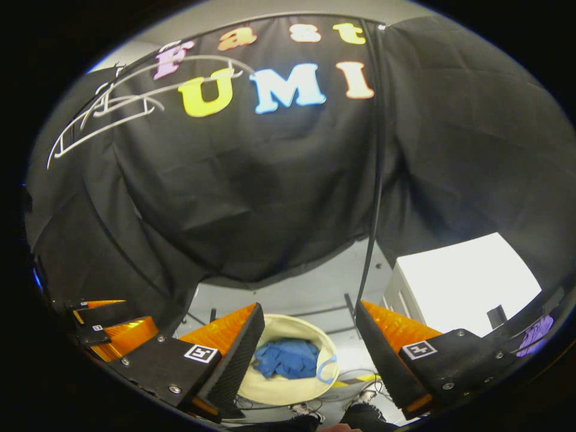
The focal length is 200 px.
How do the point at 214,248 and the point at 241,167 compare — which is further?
the point at 214,248

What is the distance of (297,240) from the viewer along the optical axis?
3.936 feet

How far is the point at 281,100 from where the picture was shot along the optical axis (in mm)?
845

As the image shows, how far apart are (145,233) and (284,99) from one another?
1164 mm

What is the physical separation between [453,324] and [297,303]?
927 millimetres

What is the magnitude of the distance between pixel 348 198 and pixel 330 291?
67.0 cm

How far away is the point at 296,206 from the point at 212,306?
99.1cm

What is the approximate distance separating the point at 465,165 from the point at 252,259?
1.330 meters

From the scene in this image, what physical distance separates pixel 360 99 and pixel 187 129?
0.979 meters

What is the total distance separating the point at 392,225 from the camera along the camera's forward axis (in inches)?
49.05

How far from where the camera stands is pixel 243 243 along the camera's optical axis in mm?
1136

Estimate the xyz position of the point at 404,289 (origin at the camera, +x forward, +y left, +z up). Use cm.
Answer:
(47.7, -35.2, -25.8)

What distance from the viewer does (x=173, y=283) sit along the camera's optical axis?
40.08 inches

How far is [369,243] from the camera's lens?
565 mm

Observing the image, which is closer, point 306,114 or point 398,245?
point 306,114

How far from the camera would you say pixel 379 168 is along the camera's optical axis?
42.9cm

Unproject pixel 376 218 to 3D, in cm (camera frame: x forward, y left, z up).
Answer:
(49.7, -24.4, -0.8)

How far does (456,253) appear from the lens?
464mm

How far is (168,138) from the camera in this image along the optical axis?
2.774 ft

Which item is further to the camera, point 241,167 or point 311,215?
point 311,215

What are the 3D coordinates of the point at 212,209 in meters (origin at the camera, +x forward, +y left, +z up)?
(1.016, 0.418, 0.041)
